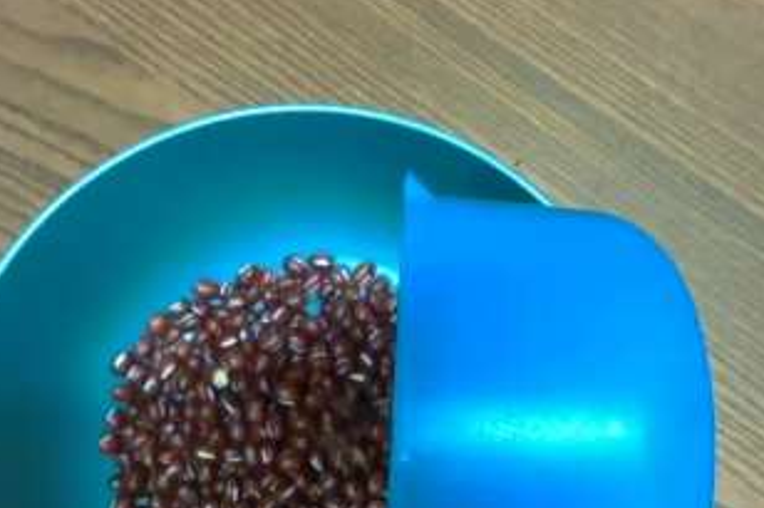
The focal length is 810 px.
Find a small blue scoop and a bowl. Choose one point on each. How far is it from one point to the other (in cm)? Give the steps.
Small blue scoop: pixel (551, 464), depth ≈ 10.5 cm
Bowl: pixel (264, 184), depth ≈ 22.4 cm
Gap across the image ≈ 8.0 cm
Depth gap = 22.4 - 10.5 = 11.9 cm
Distance = √(gap across the image² + depth gap²) = √(8.0² + 11.9²) = 14.3 cm
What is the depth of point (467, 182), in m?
0.210
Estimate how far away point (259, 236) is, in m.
0.242
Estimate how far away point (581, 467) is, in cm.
10.5
